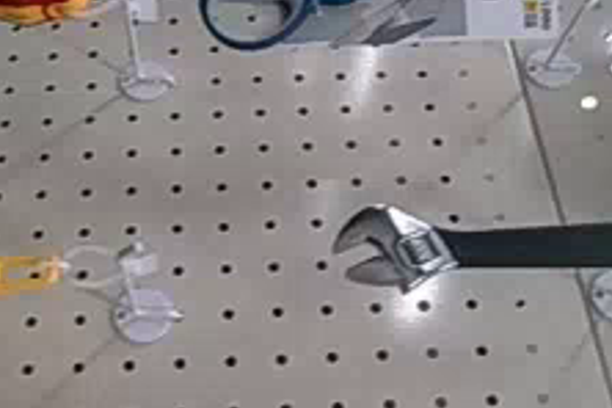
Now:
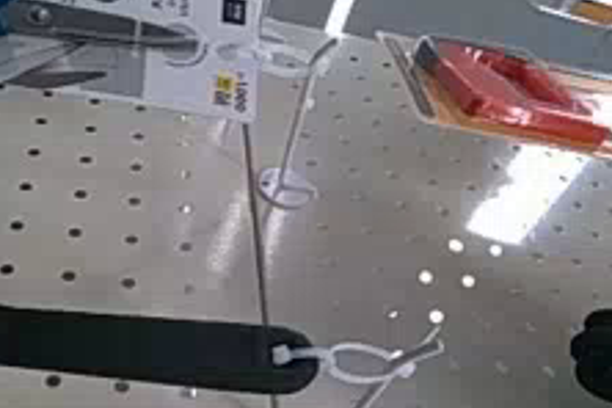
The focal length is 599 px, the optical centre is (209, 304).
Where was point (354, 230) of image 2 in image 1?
out of view
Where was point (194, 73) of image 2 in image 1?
[505, 2]
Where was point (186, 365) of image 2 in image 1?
[577, 255]
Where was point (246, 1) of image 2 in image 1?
out of view
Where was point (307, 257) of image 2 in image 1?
[580, 133]
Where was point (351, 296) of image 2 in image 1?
out of view
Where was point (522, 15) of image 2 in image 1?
out of view
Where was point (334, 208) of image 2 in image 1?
[597, 81]
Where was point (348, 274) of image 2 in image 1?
out of view
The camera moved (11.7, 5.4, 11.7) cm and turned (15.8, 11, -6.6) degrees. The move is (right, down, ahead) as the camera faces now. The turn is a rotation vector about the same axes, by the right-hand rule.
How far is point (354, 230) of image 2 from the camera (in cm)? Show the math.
In image 1: out of view, so can't triangulate
Depth by eye: about 35.7 cm
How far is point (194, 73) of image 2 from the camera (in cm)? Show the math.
In image 1: (505, 2)
Lens distortion: small
Without the rotation = (505, 2) rotated by (-15.8, -11, 6.6) degrees = (374, 225)
Shift in x = 374 - 194 = 180 px
Pixels from centre = 374 - 209 = 165 px
Depth = (focal length * move right - pixels from centre * move ahead) / shift = (599 * 11.7 - 165 * 11.7) / 180 = (7008.3 - 1930.5) / 180 = 5077.8 / 180 = 28.2 cm
